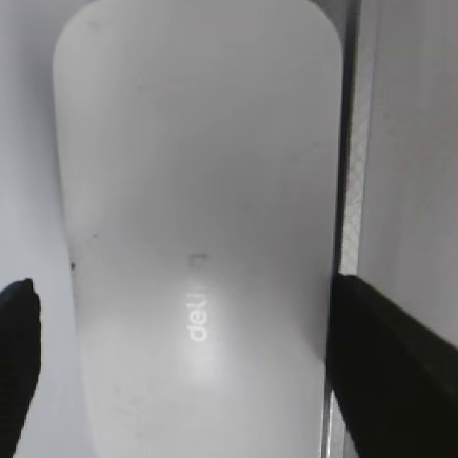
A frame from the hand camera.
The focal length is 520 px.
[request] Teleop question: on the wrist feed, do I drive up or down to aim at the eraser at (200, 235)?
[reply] up
